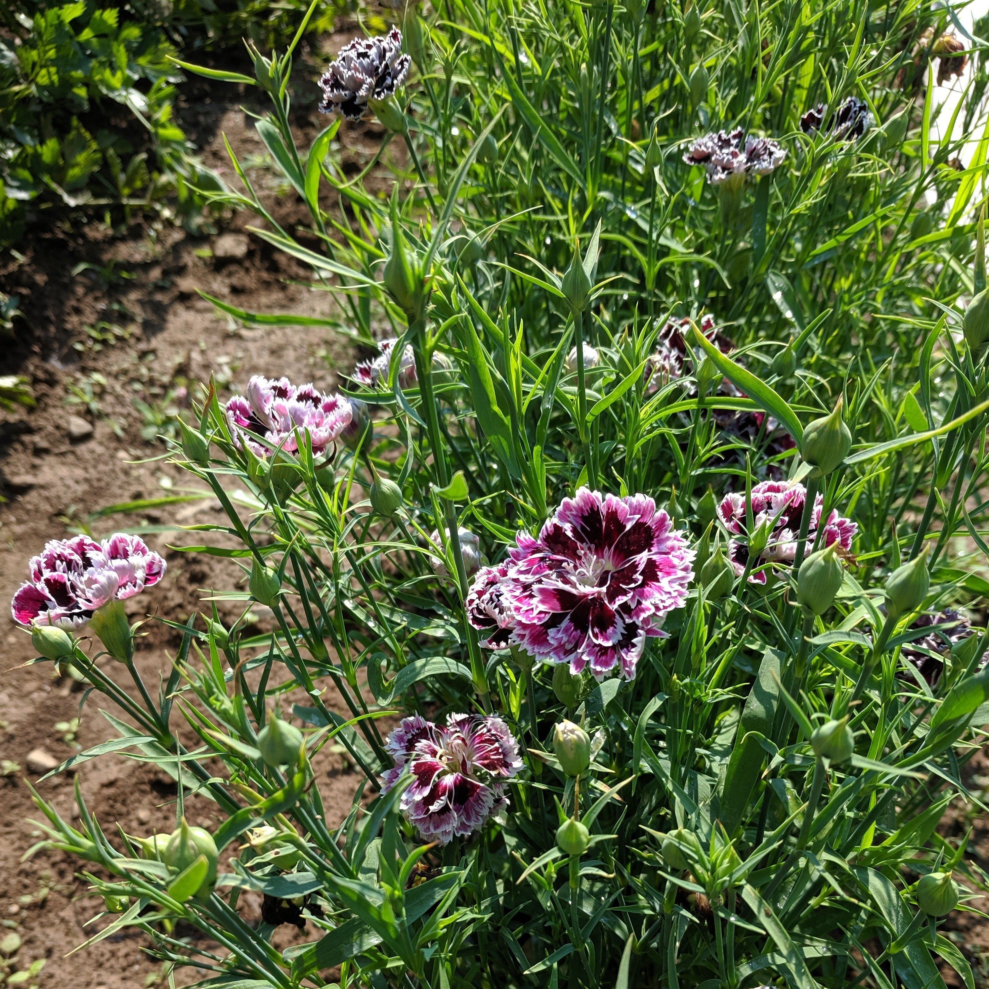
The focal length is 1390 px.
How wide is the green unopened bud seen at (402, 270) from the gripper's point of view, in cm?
1.2 centimeters.
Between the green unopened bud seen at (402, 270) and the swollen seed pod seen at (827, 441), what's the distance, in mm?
148 millimeters.
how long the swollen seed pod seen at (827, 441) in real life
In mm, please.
26 millimeters.
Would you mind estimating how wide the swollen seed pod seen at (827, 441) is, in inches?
0.6 inches.
